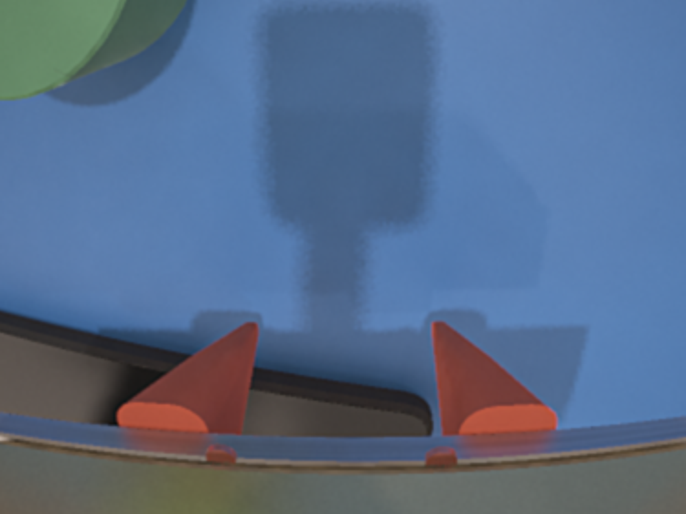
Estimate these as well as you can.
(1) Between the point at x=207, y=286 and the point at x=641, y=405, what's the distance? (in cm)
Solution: 13.1 cm.
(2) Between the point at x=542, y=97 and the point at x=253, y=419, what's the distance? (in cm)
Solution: 10.7 cm.
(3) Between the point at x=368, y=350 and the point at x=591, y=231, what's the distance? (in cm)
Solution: 6.3 cm.
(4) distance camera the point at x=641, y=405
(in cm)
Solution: 14.4 cm.
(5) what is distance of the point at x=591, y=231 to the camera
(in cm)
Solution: 11.8 cm.
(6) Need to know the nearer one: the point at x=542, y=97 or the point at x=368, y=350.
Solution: The point at x=542, y=97.
